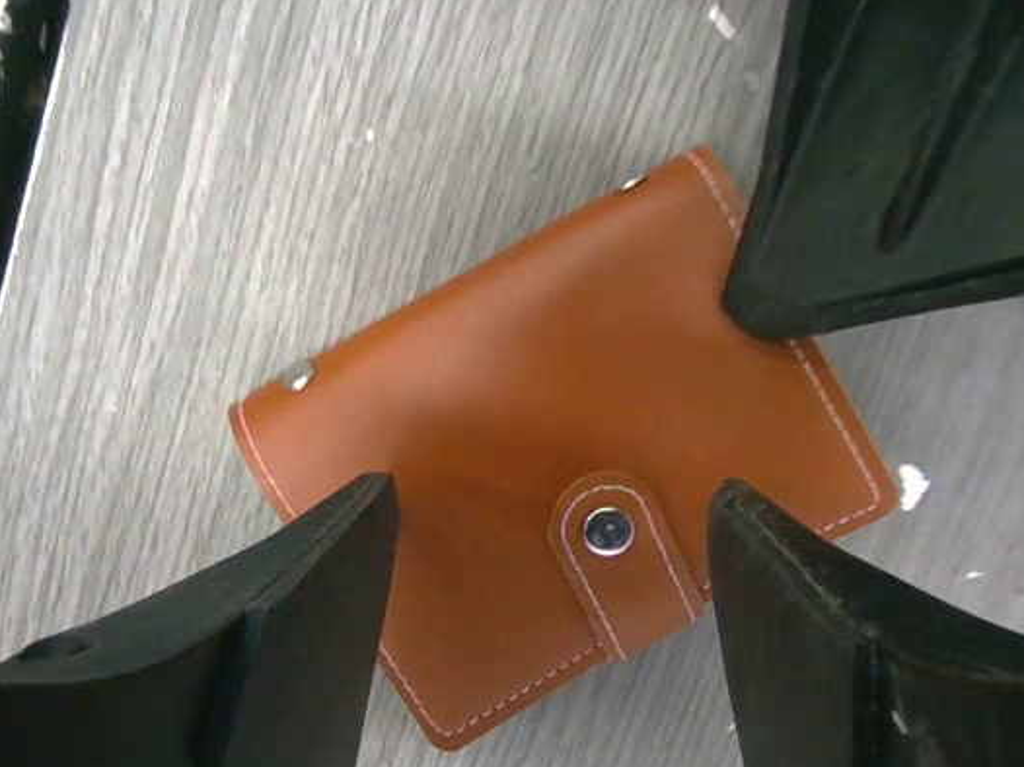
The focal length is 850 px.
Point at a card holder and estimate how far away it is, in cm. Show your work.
Location: (557, 398)
Opposite edges: (462, 275), (661, 637)
Size in pixels = sqrt((661 - 462)^2 + (637 - 275)^2) = 413 px
True size: about 7.8 cm
Distance = focal length * true size / size in pixels = 850 * 7.8 / 413 = 16.1 cm
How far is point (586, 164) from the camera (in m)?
0.166
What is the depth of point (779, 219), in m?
0.136
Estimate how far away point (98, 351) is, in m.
0.165
